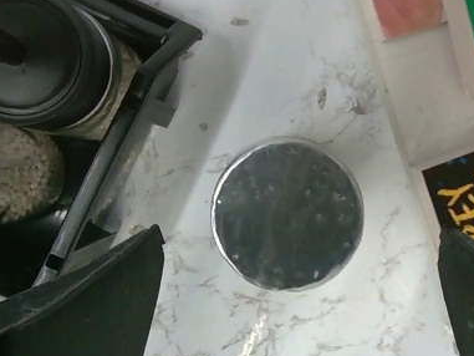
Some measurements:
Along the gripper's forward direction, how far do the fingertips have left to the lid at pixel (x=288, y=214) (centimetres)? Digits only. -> 2.4
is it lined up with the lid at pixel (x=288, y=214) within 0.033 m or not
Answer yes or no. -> yes
